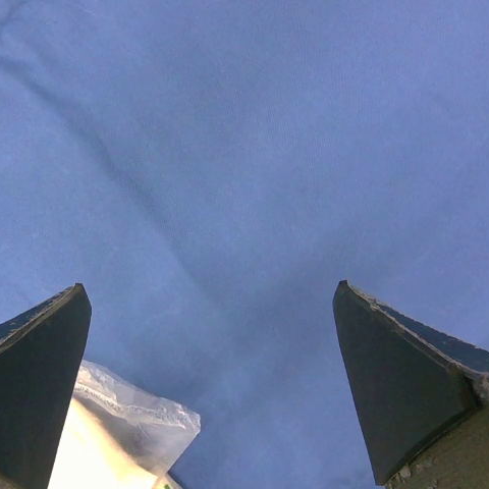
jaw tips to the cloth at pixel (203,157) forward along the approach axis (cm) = 9.9
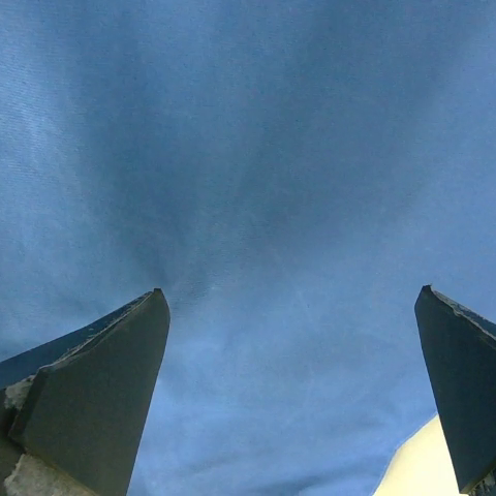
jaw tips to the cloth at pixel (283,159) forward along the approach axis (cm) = 3.3
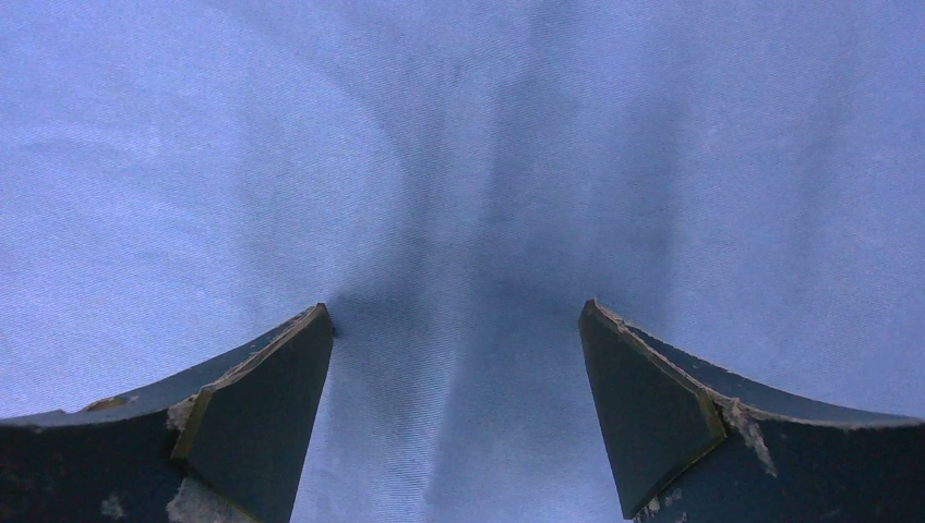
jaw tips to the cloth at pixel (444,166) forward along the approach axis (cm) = 4.0
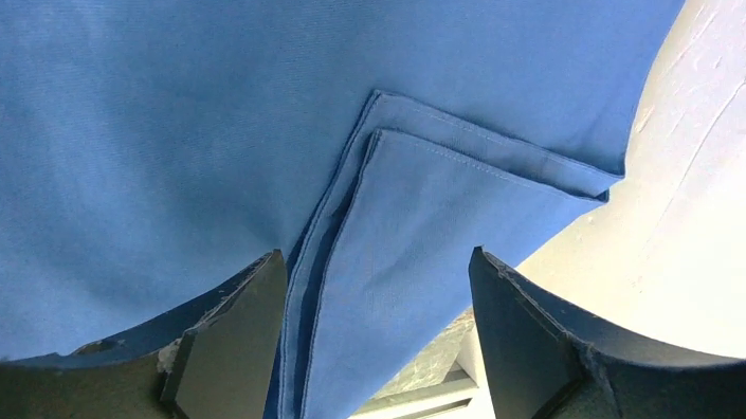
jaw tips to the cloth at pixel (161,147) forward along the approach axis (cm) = 0.9
